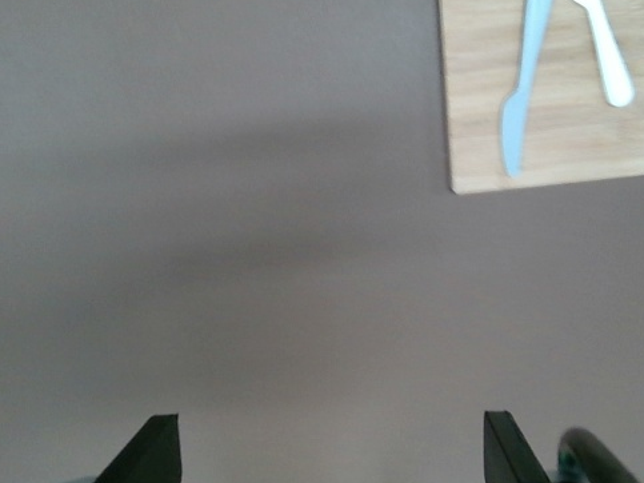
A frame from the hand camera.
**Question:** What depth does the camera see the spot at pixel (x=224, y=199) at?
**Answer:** ~51.9 cm

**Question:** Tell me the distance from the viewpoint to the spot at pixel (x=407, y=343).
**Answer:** ~55.4 cm

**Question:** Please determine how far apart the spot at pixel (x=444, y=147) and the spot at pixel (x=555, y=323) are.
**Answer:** ~22.7 cm

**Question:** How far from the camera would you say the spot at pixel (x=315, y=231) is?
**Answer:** ~52.3 cm

